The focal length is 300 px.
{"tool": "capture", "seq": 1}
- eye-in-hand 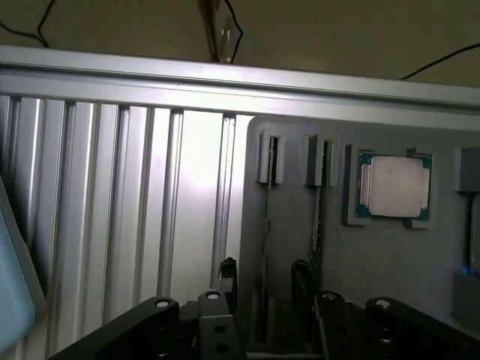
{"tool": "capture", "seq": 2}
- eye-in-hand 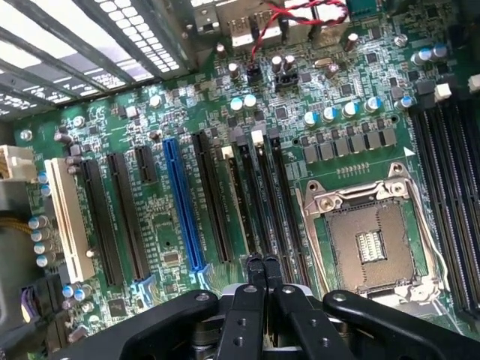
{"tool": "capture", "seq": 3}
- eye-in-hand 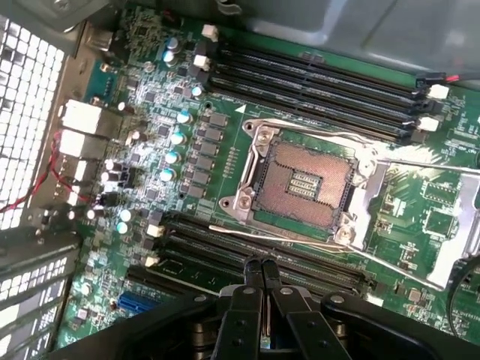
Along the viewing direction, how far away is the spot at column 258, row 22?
7.7 inches
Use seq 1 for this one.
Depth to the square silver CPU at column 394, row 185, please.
8.0 inches
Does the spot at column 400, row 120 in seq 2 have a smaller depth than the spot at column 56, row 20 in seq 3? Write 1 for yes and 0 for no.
0
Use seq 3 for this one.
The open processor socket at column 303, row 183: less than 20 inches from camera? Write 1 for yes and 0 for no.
1
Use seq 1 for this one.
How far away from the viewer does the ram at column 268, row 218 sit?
7.8 inches
